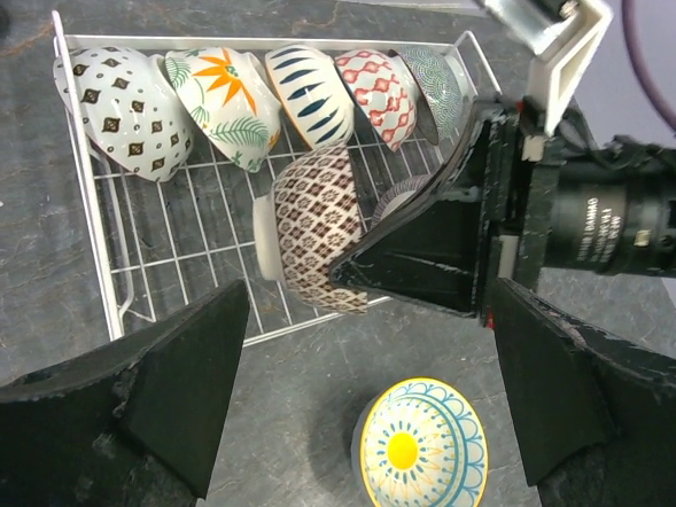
How much further along its pointing direction must the tool tip go to reach the level of the small round white ceramic bowl located at (220, 83)? -> around 23.1cm
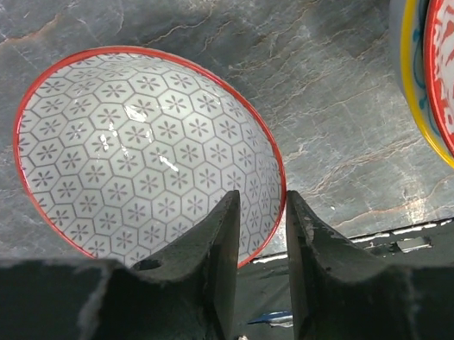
How much further along its pointing direction must the tool tip go to reach the level of the bowl located at (134, 138)? -> around 3.5cm
